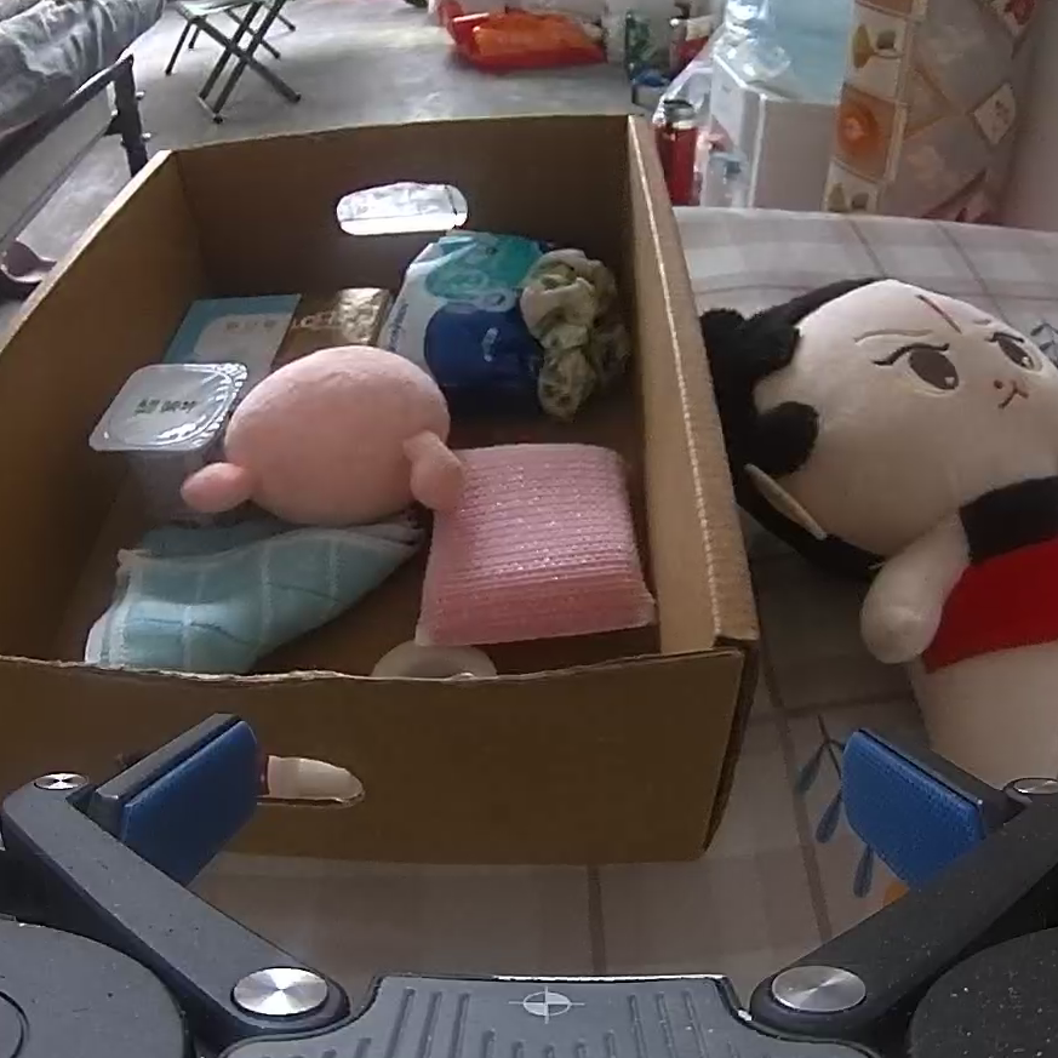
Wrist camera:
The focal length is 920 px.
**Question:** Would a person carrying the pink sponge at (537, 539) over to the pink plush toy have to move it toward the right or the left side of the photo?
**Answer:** left

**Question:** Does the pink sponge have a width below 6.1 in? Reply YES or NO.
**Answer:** YES

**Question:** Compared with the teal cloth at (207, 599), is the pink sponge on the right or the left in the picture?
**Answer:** right

